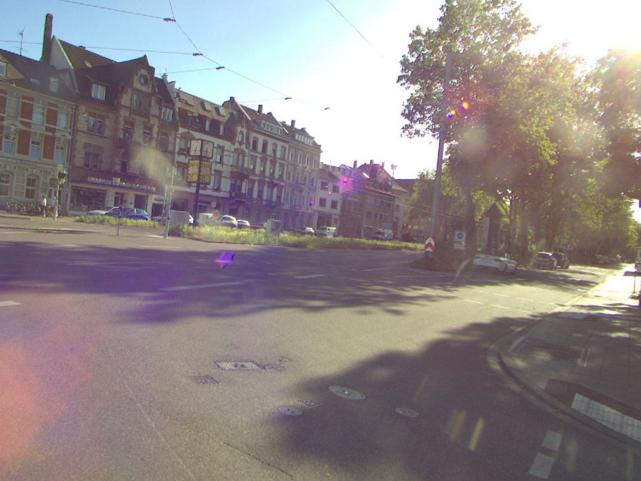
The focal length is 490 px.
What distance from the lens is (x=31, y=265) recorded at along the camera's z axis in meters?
10.2

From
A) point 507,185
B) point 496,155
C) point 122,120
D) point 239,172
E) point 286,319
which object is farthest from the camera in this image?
point 239,172

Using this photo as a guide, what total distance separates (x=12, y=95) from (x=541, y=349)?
161 feet

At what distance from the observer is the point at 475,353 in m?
7.77

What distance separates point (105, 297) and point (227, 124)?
64875mm

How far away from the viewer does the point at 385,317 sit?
992 cm

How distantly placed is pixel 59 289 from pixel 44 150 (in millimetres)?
44935

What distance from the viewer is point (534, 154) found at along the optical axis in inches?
1254

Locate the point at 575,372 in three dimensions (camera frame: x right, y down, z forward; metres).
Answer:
(3.36, 1.68, 6.98)

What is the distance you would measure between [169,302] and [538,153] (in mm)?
29985

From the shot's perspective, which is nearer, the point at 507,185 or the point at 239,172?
the point at 507,185

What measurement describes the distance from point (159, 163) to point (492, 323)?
2104 inches

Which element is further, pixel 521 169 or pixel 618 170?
pixel 521 169

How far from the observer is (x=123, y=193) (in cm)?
5432

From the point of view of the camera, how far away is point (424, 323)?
396 inches

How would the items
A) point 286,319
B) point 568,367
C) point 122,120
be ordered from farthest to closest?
point 122,120 → point 286,319 → point 568,367

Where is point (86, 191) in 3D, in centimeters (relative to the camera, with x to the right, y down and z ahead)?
(-2484, -497, 4983)

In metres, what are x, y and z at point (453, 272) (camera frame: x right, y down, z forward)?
(7.05, 1.68, 27.46)

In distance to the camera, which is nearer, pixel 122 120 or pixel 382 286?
pixel 382 286

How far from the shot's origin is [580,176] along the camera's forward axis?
169 feet

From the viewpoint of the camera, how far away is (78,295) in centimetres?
767

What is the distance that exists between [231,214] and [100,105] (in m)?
25.1

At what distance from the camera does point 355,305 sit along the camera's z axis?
11.0m
